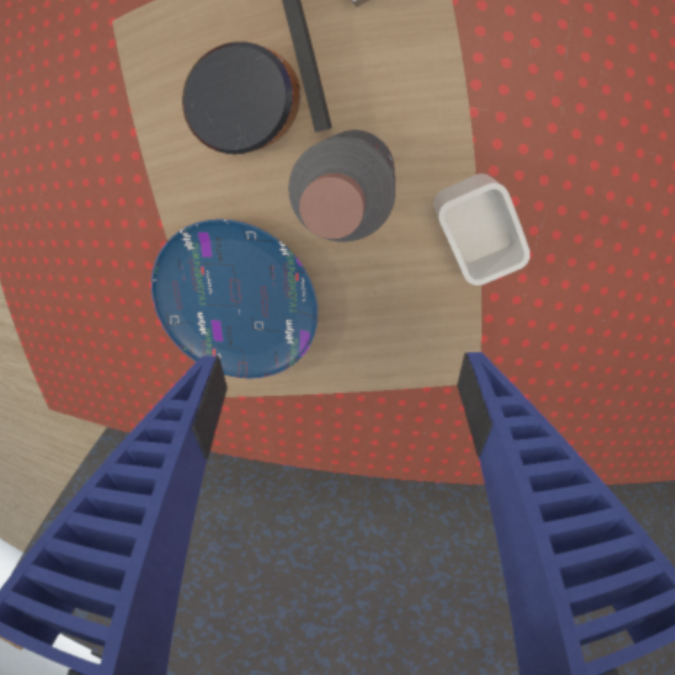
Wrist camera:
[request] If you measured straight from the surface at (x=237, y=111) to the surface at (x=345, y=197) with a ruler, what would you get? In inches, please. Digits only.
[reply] 5
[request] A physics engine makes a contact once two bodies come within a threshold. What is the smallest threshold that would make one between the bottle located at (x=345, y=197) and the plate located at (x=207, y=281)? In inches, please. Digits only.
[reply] 2
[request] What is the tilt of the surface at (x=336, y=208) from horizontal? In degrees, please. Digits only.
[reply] 0
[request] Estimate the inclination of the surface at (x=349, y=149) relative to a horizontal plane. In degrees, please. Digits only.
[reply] 57
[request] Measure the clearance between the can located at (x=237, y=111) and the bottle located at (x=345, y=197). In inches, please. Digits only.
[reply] 1
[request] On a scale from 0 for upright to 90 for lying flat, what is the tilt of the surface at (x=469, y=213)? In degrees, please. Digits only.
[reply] 90
